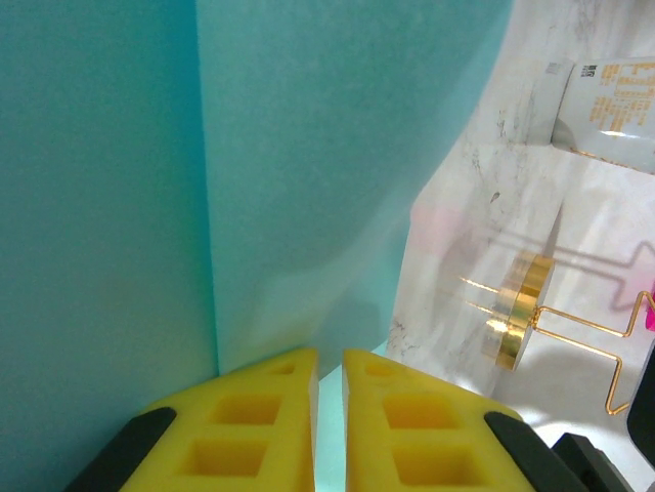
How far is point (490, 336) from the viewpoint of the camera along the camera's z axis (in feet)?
1.248

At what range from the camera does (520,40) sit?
0.541 feet

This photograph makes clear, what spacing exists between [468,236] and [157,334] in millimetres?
162

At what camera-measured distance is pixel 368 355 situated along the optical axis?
8.4 centimetres

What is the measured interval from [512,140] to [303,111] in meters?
0.172

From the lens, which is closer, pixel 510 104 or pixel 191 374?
pixel 191 374

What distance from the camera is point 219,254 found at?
65 mm

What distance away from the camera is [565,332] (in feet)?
1.946

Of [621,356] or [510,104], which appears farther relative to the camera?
[621,356]

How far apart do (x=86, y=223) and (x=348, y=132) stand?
2.03 inches

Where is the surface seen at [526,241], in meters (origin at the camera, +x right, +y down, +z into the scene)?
(0.188, -0.003, 0.375)

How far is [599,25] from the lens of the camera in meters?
0.332

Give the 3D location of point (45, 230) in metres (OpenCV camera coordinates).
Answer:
(-0.031, -0.002, 0.044)

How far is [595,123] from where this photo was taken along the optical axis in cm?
28.2

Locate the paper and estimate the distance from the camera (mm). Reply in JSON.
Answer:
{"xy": [308, 154], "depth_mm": 74}

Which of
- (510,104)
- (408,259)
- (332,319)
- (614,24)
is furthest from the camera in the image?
(614,24)

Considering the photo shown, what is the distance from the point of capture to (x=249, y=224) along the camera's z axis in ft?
0.223

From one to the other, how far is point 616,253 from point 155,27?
26.50 inches
